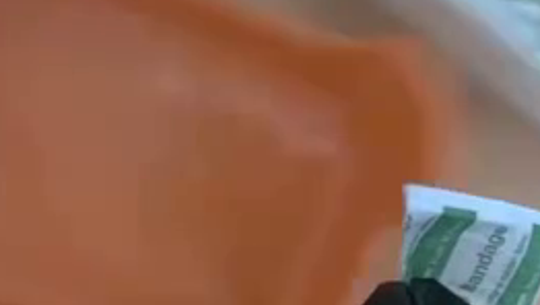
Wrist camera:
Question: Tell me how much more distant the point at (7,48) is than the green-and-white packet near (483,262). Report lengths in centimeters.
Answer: 13.9 centimetres

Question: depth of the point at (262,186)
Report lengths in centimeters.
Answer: 25.4 centimetres

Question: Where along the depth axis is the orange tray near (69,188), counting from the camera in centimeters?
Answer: 25.3 centimetres

